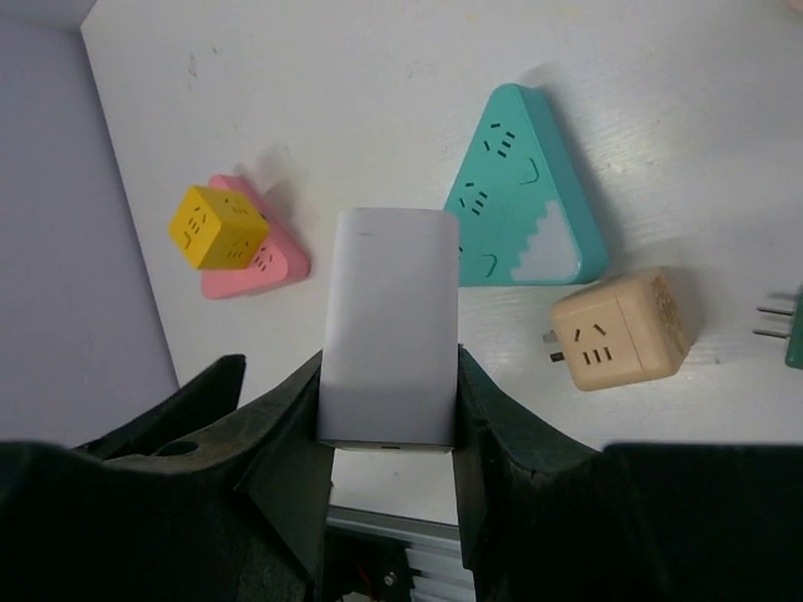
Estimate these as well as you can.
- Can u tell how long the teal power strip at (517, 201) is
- 12.8 cm
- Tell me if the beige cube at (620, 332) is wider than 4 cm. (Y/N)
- Y
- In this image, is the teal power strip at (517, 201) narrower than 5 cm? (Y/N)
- N
